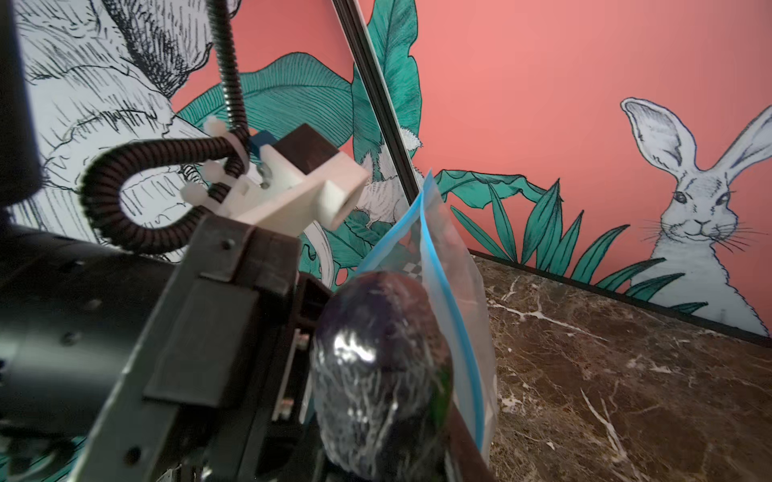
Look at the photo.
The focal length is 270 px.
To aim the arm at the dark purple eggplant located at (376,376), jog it 0.2 centimeters left and 3.8 centimeters up.
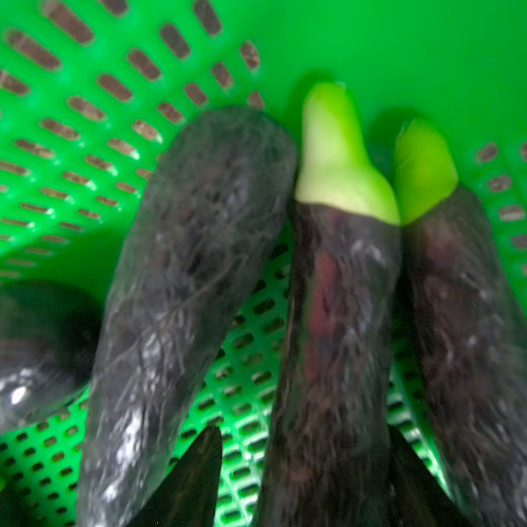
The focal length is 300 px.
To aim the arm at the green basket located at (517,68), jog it 4.8 centimeters right and 9.6 centimeters up.
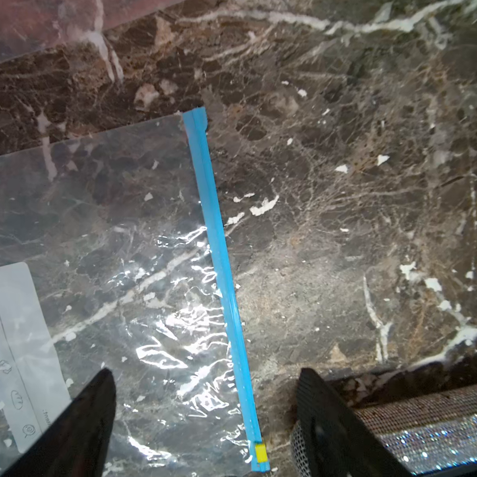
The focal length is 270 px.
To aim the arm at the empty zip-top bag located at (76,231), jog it 8.6 centimeters left and 0.6 centimeters up.
